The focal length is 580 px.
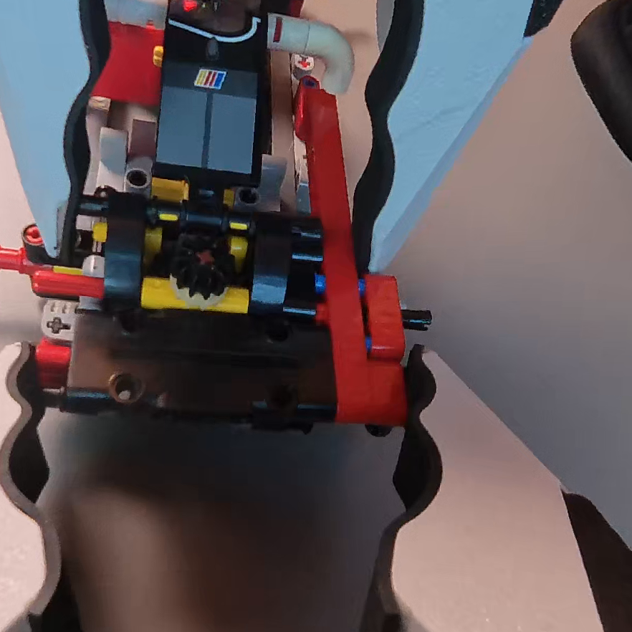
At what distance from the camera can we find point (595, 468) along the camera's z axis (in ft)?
0.652

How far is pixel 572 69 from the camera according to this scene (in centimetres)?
32.1

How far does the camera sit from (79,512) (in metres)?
0.135

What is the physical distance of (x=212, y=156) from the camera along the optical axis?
132 millimetres

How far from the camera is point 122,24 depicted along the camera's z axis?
6.08 inches
